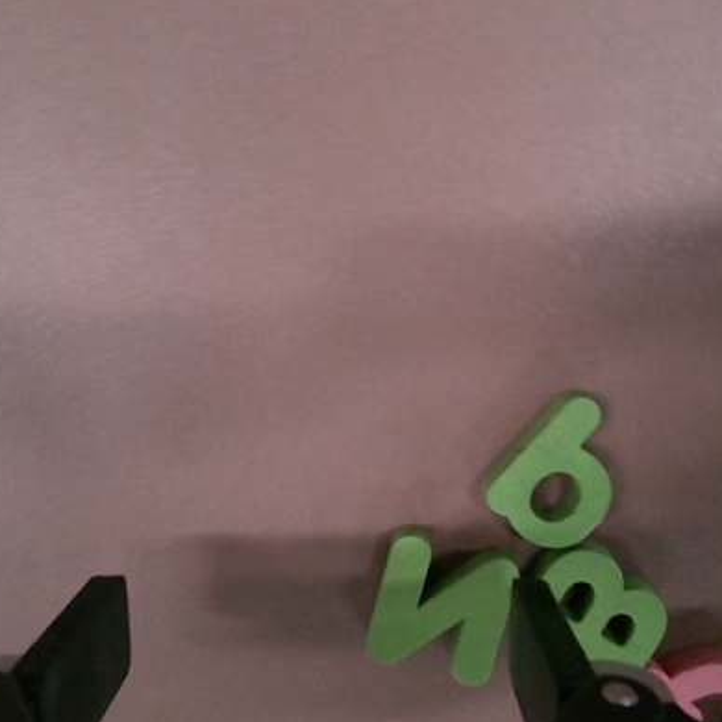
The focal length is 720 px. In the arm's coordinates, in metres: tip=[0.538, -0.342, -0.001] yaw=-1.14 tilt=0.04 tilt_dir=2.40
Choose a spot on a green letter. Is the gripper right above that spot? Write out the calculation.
Green letter: at (548, 448)
Spot straight below the gripper: (321, 609)
Offset right in the image ≈ 0.052 m
Offset up in the image ≈ 0.041 m
Image right, in the arm's axes = (cos(yaw), sin(yaw)) = (cos(-1.14), sin(-1.14)) = (0.418, -0.909)
Image up, in the arm's axes = (-sin(yaw), cos(yaw)) = (0.909, 0.418)
Move = offset right × image right + offset up × image up = 0.052 × (0.418, -0.909) + 0.041 × (0.909, 0.418) = (0.059, -0.030) m
New position = tip + move = (0.538, -0.342) + (0.059, -0.030) = (0.597, -0.372) m
Length of the move = √(0.059² + (-0.030)²) = 0.066 m
Lined up (within 0.02 m)? 0.066 ≥ 0.02, so no
